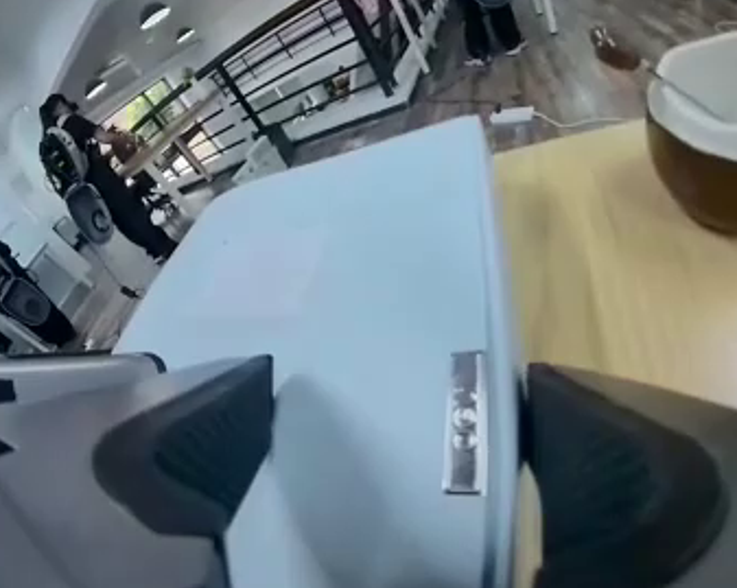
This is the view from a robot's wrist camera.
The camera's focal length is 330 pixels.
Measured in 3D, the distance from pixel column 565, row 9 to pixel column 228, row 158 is 3.79 m.
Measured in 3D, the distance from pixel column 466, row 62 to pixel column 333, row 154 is 1.37 m.
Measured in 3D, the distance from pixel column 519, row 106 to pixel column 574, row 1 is 2.28 m.
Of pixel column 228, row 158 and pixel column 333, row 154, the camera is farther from pixel column 228, row 158.
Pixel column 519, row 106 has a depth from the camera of 1.51 m.
